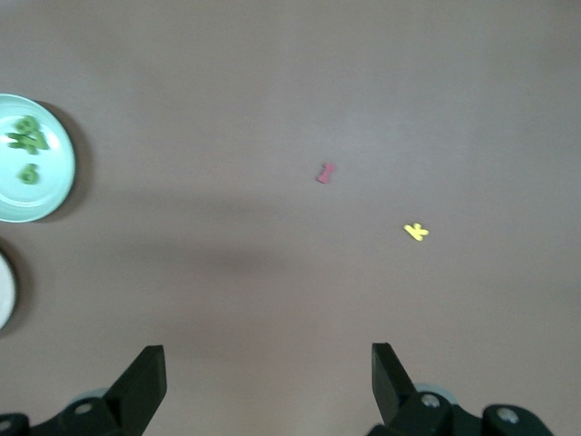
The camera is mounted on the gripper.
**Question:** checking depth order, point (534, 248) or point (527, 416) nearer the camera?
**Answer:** point (527, 416)

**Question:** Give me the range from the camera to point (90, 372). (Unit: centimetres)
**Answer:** 62.2 cm

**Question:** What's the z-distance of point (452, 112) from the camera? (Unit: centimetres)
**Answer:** 55.1 cm

